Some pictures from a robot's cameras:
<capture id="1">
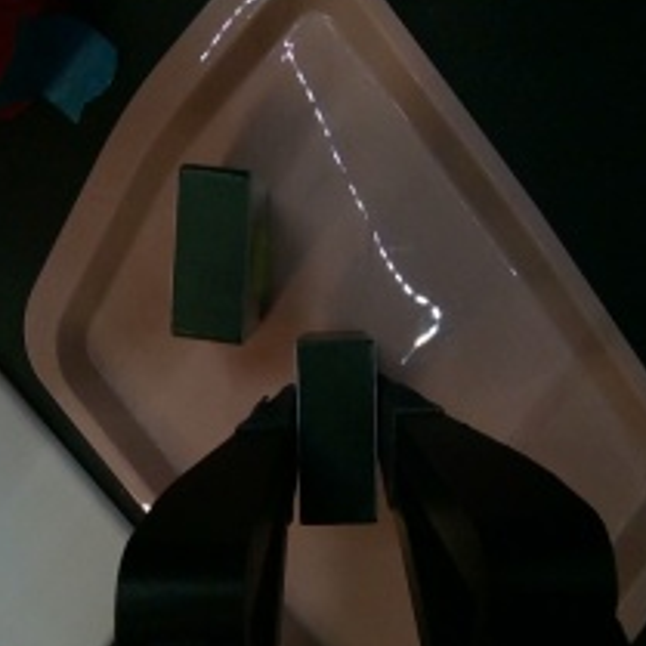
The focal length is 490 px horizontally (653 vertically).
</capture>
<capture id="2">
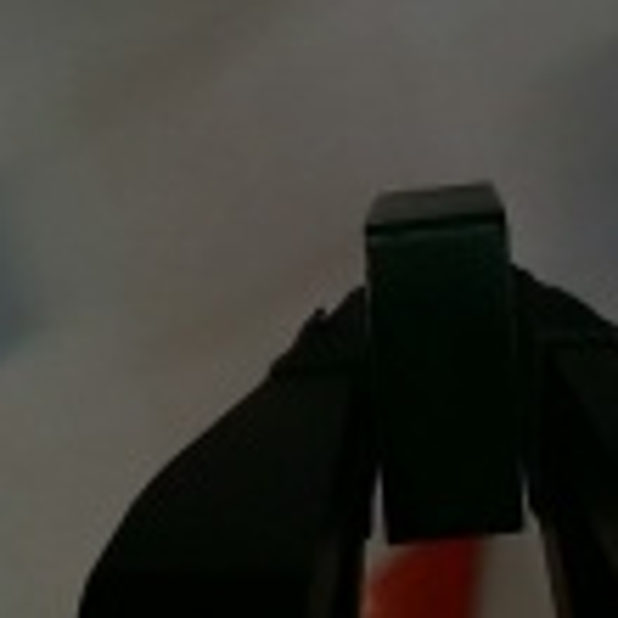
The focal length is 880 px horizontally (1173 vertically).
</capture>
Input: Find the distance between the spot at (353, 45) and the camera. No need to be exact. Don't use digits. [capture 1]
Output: one hundred sixty-three millimetres
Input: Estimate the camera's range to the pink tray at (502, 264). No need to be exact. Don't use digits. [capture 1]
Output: one hundred sixty-eight millimetres
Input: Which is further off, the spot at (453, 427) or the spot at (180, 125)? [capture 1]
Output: the spot at (180, 125)
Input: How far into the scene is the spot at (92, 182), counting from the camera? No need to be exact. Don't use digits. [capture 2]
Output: two hundred thirty-seven millimetres
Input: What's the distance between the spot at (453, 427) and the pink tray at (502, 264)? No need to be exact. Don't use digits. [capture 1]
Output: seventy-eight millimetres
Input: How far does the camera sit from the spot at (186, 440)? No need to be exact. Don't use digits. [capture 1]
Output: one hundred seventy-five millimetres
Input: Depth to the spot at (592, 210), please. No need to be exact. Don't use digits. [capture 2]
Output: two hundred three millimetres
